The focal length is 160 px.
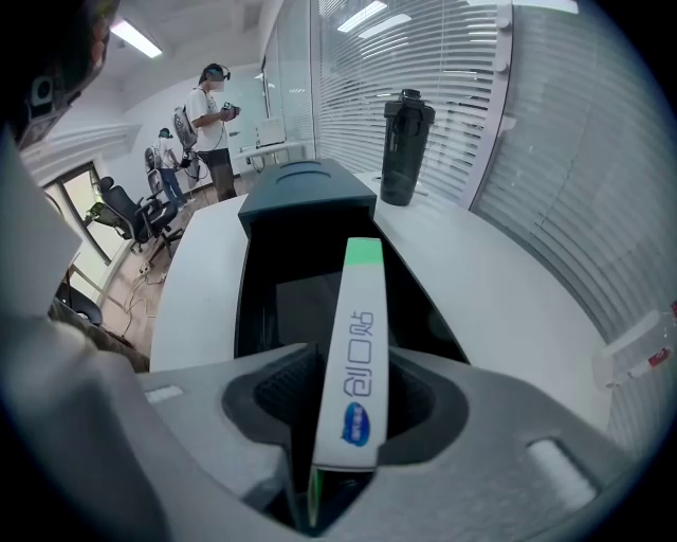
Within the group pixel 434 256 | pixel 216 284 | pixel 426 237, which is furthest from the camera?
pixel 426 237

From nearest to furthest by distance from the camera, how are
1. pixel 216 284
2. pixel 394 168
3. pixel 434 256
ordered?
pixel 216 284 < pixel 434 256 < pixel 394 168

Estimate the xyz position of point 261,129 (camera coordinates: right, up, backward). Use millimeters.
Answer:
(-784, 1374, -1191)

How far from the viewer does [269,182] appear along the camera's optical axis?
0.208 meters

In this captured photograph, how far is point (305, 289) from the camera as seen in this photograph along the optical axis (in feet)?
0.539

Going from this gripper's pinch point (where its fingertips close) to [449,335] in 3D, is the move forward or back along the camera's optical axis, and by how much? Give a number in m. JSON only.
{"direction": "back", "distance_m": 0.021}

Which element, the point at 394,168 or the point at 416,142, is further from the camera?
the point at 394,168

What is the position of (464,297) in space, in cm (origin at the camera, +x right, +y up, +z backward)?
(14.1, -3.4, -15.4)

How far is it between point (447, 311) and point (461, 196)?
13.20 inches

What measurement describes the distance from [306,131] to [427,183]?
1.251 meters

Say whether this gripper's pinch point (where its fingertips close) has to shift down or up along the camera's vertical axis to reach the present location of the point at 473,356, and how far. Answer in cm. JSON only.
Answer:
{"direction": "down", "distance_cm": 2.8}

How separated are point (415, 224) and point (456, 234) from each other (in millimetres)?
76

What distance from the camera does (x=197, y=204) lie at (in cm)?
240.9

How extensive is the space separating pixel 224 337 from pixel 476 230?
418 millimetres

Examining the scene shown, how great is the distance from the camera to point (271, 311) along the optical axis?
0.478 ft

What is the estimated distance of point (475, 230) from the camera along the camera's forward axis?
250 mm

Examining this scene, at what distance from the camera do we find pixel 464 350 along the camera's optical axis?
116 mm

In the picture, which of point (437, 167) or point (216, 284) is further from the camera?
point (437, 167)

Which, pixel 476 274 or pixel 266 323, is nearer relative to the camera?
pixel 266 323

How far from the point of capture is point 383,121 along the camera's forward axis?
43.7 centimetres

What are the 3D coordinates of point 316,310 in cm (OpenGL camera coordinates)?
(-2.3, -4.0, -14.7)

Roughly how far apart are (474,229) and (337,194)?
0.907ft

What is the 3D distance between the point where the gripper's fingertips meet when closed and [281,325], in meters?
0.056

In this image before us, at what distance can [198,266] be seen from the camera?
7.37 inches

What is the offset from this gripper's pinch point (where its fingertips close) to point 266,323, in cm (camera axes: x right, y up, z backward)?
(-6.3, 0.1, -3.1)

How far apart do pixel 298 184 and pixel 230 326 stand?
7.33 inches

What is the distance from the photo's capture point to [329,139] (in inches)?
32.35
